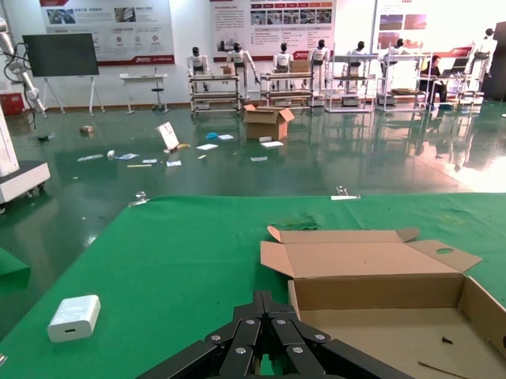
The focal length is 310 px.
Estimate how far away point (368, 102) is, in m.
5.36
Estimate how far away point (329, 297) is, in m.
0.46
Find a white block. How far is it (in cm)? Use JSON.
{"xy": [73, 317], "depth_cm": 42.1}
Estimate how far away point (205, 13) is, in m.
5.27
